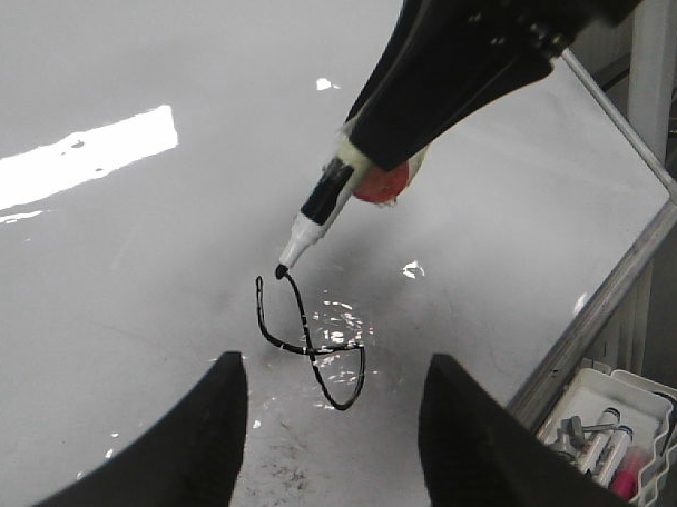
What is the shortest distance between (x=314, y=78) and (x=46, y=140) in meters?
0.18

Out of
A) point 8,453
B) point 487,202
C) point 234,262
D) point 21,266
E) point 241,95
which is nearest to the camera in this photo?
point 8,453

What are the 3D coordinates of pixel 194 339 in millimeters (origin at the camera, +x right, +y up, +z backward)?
(-67, -40, -255)

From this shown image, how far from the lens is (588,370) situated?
0.58 metres

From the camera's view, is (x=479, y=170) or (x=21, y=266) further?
(x=479, y=170)

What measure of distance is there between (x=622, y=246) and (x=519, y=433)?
456 millimetres

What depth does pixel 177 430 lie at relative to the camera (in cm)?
8.1

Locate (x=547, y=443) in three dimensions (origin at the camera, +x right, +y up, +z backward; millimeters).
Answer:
(189, -172, -510)

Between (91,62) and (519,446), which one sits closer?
(519,446)

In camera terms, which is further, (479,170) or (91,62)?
(479,170)

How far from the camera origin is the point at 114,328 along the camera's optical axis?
0.24 meters

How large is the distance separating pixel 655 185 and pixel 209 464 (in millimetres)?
595

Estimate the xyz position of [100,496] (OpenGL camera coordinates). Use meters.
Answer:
(-0.027, -0.028, -0.065)

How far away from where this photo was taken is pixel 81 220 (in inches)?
9.84

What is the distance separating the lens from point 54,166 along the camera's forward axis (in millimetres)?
253

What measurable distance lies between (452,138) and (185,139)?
21.4 cm

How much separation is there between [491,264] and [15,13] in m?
0.32

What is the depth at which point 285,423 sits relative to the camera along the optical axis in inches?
10.34

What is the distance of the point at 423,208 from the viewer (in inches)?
14.65

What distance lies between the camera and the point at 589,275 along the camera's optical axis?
440mm

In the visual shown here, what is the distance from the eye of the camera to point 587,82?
58.3 cm

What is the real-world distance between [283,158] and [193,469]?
0.868 feet

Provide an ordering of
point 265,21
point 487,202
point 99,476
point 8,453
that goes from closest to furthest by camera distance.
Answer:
point 99,476 < point 8,453 < point 265,21 < point 487,202
